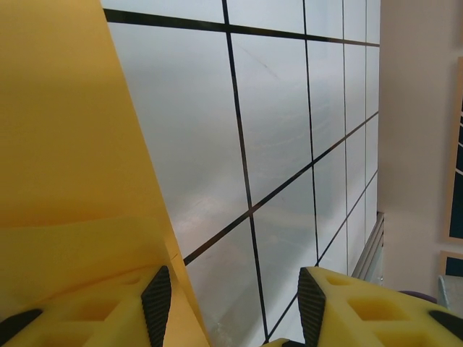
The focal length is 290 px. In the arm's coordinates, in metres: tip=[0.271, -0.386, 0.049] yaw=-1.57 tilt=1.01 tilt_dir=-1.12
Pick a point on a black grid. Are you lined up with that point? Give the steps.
Black grid: at (114, 16)
Where the gripper would land if it went straight down: (156, 254)
Gap right in the image ≈ -0.017 m
Gap up in the image ≈ 0.087 m
Image right, in the arm's axes = (cos(yaw), sin(yaw)) = (cos(-1.57), sin(-1.57)) = (0.001, -1.000)
Image up, in the arm's axes = (-sin(yaw), cos(yaw)) = (1.000, 0.001)
Move = gap right × image right + gap up × image up = -0.017 × (0.001, -1.000) + 0.087 × (1.000, 0.001) = (0.087, 0.017) m
Goal = tip + move = (0.271, -0.386) + (0.087, 0.017) = (0.358, -0.369) m
Distance to move = √(0.087² + 0.017²) = 0.089 m
Lined up (within 0.02 m)? 0.089 ≥ 0.02, so no
